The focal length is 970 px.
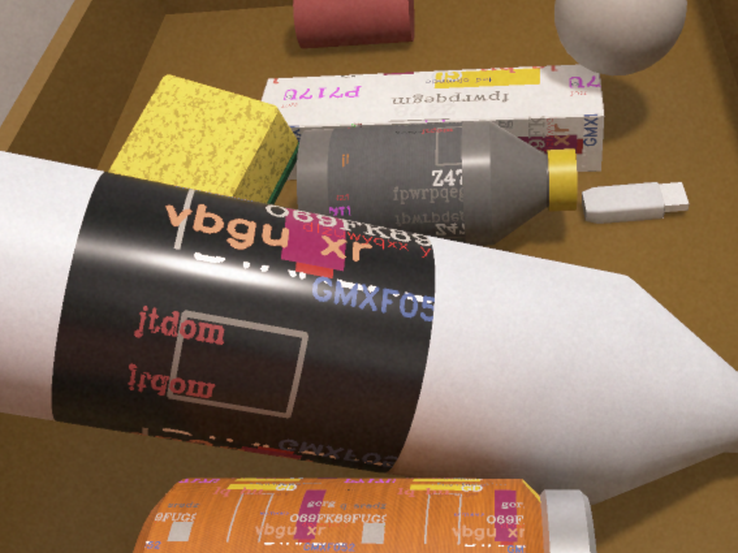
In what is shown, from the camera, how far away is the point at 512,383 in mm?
316

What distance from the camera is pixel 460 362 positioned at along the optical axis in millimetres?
314

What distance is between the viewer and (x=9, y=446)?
0.436 meters

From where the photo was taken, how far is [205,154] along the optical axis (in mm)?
453

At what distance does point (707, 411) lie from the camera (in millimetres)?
344

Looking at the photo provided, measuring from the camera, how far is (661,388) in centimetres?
32.8

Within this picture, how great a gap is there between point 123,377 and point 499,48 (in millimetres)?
398

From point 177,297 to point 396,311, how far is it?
0.228 ft

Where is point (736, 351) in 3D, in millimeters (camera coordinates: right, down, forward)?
(161, 33, 424)

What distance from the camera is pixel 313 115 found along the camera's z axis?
0.527 meters

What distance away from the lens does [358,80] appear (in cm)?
54.7

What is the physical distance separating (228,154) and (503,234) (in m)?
0.137

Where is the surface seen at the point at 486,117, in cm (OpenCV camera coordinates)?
(6.1, -8.3, 50.6)

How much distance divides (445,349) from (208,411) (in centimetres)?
7.9

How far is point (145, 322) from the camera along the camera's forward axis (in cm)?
29.8

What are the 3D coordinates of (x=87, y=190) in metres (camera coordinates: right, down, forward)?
(-0.091, -0.028, 0.312)
